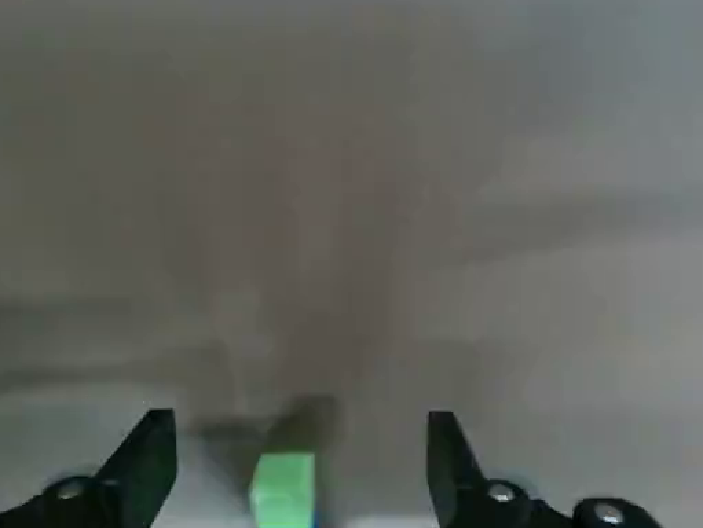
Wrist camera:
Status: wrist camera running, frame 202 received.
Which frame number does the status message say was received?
Frame 202
Depth reading at the green cube at (284, 488) in cm? Reply in plain English.
17.8 cm.
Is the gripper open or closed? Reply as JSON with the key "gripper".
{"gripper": "open"}
Which sits further from the lens, the surface at (501, 3) or the surface at (340, 426)? Reply in plain English.
I think the surface at (340, 426).
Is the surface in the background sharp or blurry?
Soft and blurry
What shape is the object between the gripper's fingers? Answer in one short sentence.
It looks like a block with flat faces and straight edges.
